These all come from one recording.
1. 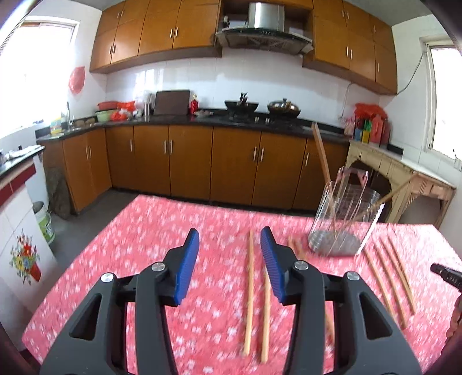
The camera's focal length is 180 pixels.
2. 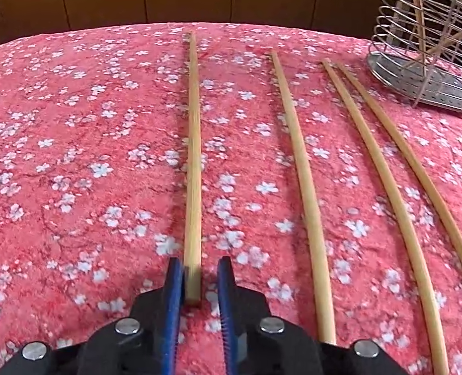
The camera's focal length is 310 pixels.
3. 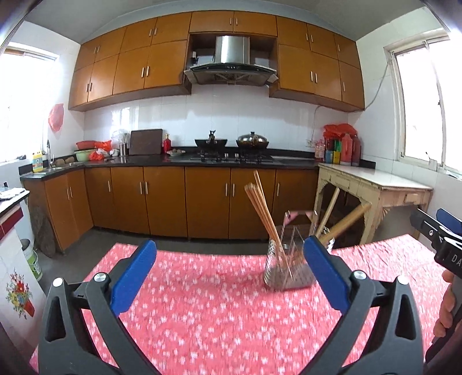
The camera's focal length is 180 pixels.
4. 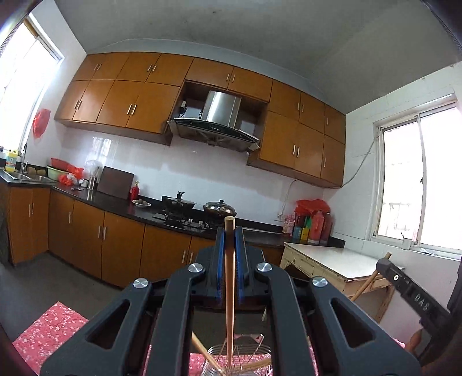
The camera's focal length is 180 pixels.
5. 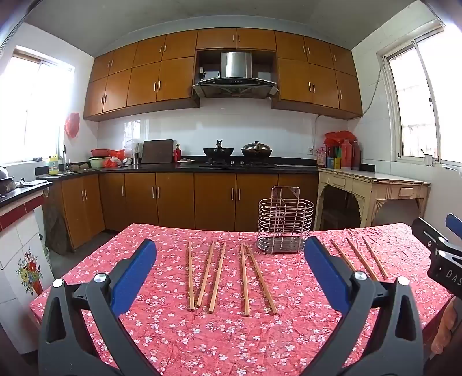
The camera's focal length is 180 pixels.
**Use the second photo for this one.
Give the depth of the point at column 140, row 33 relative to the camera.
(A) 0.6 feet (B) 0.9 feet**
(B) 0.9 feet

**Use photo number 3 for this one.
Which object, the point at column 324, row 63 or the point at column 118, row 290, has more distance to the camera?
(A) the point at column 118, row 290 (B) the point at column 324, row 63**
(B) the point at column 324, row 63

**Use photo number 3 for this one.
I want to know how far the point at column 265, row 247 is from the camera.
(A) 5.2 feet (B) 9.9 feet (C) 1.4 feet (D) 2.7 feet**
(A) 5.2 feet

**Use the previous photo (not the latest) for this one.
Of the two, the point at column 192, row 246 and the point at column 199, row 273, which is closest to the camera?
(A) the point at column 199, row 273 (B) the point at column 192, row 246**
(A) the point at column 199, row 273

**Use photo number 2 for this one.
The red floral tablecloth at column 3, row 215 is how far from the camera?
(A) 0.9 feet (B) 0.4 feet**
(B) 0.4 feet

